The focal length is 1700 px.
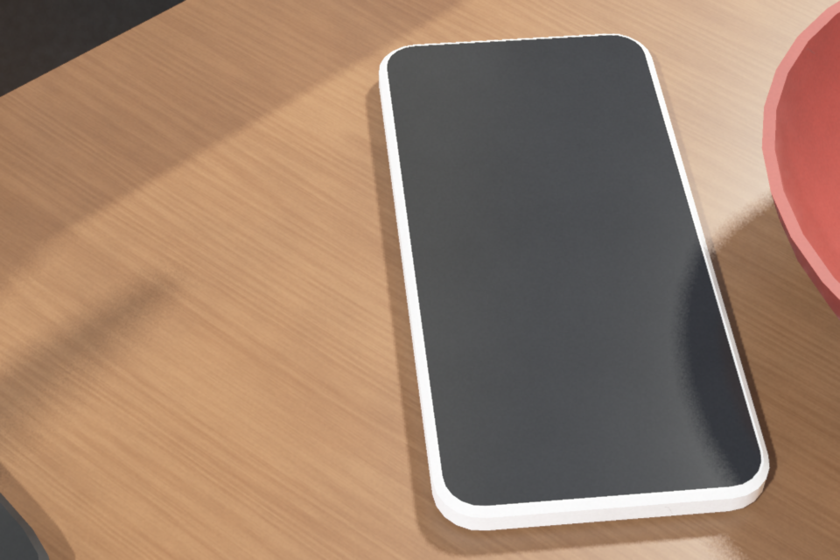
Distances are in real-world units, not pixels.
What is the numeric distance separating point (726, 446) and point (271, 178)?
0.467ft

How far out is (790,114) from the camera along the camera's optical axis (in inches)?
16.50

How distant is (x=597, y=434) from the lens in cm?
38.6

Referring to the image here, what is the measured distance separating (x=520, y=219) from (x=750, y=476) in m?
0.092

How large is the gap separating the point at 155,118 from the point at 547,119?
0.107 metres

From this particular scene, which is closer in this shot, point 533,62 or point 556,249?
point 556,249

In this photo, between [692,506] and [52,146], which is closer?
[692,506]

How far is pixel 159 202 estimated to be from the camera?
0.443 meters

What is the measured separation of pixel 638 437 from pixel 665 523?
0.067ft

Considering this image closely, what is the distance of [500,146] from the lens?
44.7cm

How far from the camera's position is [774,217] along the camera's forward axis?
0.443 meters

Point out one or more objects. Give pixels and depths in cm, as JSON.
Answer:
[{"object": "phone", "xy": [561, 289], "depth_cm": 41.5}]

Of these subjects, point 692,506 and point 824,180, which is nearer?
point 692,506

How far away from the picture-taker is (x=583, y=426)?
0.387 m

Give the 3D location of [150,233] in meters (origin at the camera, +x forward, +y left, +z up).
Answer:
(0.436, 0.069, 0.012)

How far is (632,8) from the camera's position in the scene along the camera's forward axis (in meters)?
0.499

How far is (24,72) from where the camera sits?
0.365 metres

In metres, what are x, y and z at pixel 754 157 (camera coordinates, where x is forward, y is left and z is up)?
(0.458, -0.090, 0.033)
